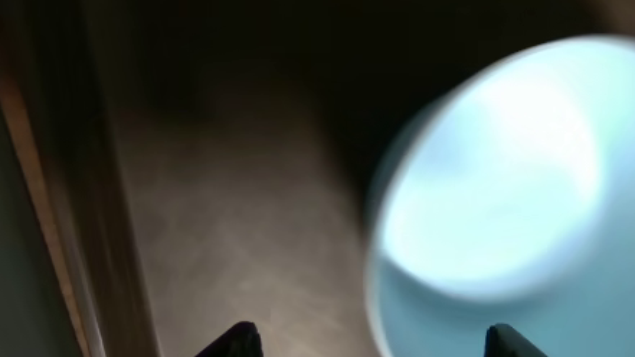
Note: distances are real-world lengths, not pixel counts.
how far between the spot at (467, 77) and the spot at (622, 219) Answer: My estimate is 7.8 centimetres.
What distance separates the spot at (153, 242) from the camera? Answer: Approximately 15.3 centimetres.
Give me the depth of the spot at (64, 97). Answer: 13.9 centimetres, roughly.
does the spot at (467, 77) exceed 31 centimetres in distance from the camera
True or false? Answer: False.
